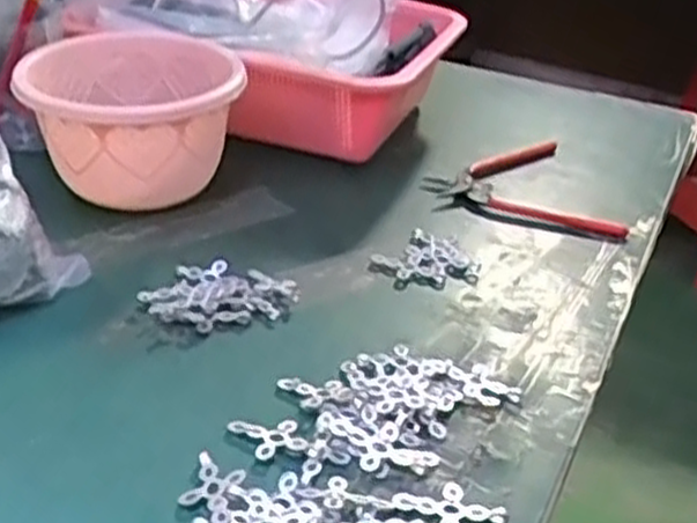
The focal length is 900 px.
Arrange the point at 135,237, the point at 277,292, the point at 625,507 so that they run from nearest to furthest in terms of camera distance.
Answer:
the point at 277,292 → the point at 135,237 → the point at 625,507

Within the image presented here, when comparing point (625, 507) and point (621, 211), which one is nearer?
point (621, 211)

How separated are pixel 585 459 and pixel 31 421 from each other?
3.977 feet

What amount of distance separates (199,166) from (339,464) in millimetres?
258

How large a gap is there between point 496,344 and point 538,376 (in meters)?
0.035

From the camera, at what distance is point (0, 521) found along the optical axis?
1.254 ft

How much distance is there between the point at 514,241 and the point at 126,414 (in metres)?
0.290

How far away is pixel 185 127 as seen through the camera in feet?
1.886

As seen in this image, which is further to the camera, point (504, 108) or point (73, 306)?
point (504, 108)

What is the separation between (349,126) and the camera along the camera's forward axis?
655 millimetres

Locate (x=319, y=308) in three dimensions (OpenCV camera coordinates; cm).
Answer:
(-1.7, 2.7, 53.1)

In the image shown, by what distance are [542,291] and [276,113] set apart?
24.3 centimetres

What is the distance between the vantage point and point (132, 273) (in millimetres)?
542

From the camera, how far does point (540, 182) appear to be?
0.708m

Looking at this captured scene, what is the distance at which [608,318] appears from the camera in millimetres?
545

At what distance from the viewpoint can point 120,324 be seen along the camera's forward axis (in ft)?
1.662

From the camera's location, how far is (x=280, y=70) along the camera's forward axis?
63.6cm

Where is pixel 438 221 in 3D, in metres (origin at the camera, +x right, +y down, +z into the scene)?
(0.063, -0.028, 0.626)

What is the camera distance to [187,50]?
0.656 metres

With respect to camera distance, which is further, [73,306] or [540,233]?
[540,233]

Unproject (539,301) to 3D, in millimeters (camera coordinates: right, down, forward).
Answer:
(115, 24, 544)

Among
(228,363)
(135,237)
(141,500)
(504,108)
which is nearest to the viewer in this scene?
(141,500)

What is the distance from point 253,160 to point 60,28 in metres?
0.170
